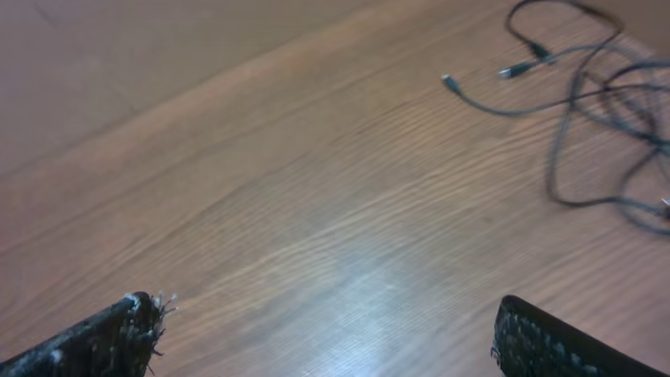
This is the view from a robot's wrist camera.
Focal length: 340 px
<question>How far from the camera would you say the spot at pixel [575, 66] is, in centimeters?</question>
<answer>49.6 centimeters.</answer>
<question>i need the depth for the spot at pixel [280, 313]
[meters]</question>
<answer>0.392 meters.</answer>
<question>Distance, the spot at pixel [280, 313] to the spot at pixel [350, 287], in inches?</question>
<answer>3.4 inches.</answer>
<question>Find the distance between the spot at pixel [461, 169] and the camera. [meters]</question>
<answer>0.444 meters.</answer>
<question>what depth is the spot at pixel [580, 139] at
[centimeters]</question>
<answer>43.6 centimeters.</answer>
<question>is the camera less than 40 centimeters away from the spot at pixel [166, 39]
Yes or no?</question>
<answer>No.</answer>
